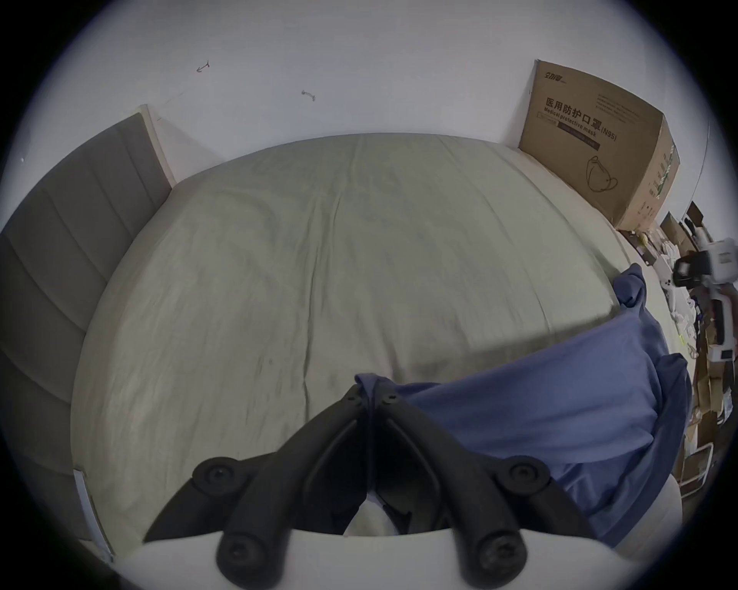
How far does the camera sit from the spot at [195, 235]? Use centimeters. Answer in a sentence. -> The camera is separated from the spot at [195, 235] by 31 centimeters.
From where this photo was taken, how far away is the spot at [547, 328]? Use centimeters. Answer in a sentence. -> From the lens, the spot at [547, 328] is about 20 centimeters away.
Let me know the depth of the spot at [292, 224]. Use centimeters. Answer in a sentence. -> The camera sees the spot at [292, 224] at a depth of 30 centimeters.
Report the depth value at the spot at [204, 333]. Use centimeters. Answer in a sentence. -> The distance from the camera to the spot at [204, 333] is 20 centimeters.
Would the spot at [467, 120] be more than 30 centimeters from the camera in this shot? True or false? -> true
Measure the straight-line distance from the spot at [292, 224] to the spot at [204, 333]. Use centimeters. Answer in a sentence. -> In the real scene, the spot at [292, 224] and the spot at [204, 333] are separated by 20 centimeters, point to point.
